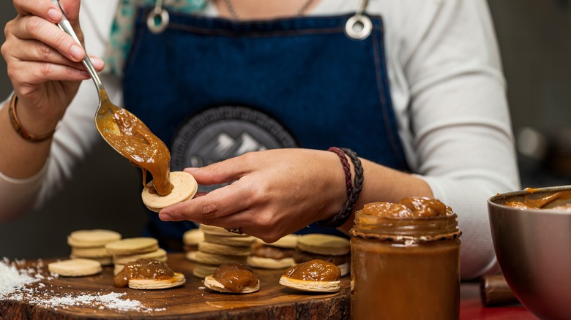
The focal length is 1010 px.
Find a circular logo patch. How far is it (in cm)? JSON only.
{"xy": [225, 136], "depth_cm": 111.2}
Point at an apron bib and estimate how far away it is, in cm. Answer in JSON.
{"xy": [259, 91], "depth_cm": 111.4}
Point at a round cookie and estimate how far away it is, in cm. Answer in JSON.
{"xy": [310, 285], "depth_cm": 82.7}
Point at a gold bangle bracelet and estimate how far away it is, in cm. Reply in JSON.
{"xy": [20, 126], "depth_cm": 101.3}
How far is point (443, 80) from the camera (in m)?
1.084
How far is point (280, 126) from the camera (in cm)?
111.0
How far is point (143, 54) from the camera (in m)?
1.171
